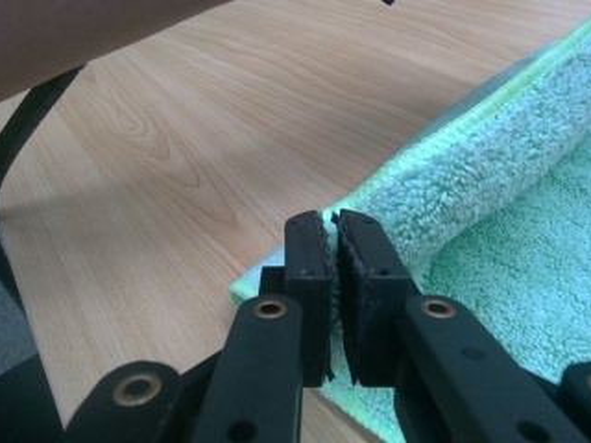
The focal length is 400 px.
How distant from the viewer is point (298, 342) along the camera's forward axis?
0.210 ft

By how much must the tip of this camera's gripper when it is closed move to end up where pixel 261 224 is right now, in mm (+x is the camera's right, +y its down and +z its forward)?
(-25, -7, 85)

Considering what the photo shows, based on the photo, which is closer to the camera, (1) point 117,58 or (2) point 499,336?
(2) point 499,336

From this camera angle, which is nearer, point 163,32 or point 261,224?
point 261,224

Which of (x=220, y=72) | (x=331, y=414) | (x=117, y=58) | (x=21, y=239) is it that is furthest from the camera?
(x=117, y=58)

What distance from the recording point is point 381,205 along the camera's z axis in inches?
5.18

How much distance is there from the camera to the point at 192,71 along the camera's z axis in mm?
329

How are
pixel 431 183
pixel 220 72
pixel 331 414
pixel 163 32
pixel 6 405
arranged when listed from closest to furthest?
pixel 331 414
pixel 431 183
pixel 6 405
pixel 220 72
pixel 163 32

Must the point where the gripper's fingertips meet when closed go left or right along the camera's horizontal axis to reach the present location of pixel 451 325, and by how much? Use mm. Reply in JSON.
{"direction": "right", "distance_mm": 17}

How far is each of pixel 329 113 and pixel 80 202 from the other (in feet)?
0.525

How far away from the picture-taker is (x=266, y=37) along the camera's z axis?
356mm

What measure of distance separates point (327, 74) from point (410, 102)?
71mm

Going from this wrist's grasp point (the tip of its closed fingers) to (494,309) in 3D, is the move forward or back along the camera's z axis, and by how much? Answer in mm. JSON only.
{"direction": "forward", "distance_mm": 37}

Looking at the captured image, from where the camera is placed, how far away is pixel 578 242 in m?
0.164

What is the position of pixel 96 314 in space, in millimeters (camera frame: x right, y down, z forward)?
(-87, 41, 174)

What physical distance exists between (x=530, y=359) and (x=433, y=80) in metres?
0.194

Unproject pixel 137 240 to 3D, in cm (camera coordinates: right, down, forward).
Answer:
(-8.0, 1.0, 20.2)

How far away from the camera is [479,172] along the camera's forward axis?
5.93 inches

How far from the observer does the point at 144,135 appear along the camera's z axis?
271mm

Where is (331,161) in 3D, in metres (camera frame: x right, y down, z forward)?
(0.020, -0.033, 0.224)

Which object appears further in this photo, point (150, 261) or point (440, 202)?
point (150, 261)

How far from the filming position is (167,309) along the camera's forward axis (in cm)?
17.1

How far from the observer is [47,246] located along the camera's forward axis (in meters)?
0.209

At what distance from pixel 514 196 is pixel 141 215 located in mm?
182

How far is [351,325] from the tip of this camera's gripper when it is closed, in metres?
0.031

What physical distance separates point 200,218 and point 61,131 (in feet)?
0.531
